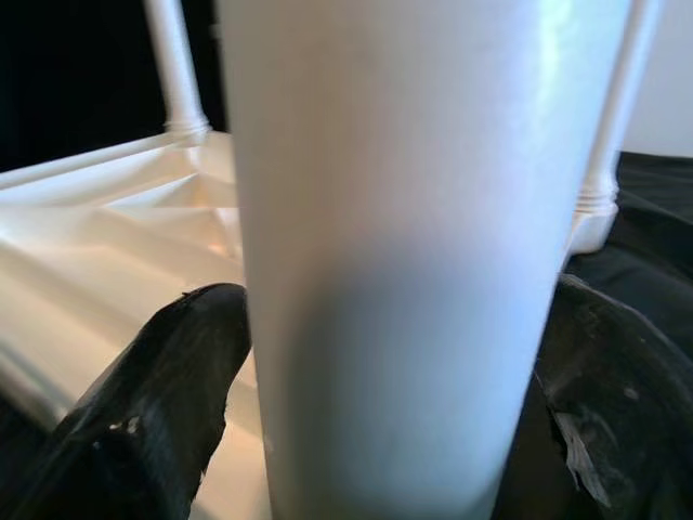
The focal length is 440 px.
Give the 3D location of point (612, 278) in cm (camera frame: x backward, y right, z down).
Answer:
(-26.0, 15.9, 1.4)

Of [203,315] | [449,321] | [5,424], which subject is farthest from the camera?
[5,424]

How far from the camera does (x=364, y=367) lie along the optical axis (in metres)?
0.054

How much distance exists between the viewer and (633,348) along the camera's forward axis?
0.063 metres

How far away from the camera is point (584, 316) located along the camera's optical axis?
0.071m

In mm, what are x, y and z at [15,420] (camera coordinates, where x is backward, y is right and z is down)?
(-174, -134, 67)

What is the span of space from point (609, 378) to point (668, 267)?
0.264 m

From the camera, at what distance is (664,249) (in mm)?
294

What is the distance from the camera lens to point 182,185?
14.68 inches

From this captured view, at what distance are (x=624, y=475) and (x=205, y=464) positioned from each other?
65 millimetres

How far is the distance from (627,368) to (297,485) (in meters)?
0.053

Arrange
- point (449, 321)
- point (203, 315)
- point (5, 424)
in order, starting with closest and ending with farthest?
point (449, 321) < point (203, 315) < point (5, 424)

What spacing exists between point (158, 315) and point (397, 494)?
47mm

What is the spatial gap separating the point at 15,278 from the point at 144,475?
24.5 cm

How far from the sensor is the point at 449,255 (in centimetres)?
4.9

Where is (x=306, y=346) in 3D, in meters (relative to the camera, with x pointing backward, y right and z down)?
(-0.055, -0.005, 0.012)

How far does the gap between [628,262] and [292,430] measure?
0.282 m

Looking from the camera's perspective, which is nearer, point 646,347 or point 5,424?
point 646,347

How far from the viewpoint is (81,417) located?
5.6 centimetres

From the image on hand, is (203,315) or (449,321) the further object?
(203,315)

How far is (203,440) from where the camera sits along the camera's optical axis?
70 mm

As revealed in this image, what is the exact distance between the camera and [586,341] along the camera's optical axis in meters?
0.070

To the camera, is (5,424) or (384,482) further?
(5,424)
